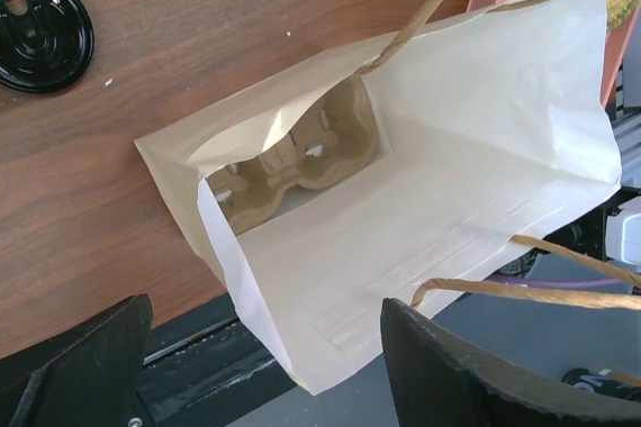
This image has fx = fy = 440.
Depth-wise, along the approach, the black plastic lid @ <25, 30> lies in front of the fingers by 257 mm.
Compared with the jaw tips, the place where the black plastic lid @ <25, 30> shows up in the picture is higher.
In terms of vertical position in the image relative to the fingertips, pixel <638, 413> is further down.
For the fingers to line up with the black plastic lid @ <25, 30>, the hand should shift 193 mm to the left.
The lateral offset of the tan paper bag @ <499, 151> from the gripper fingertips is 155 mm to the right.
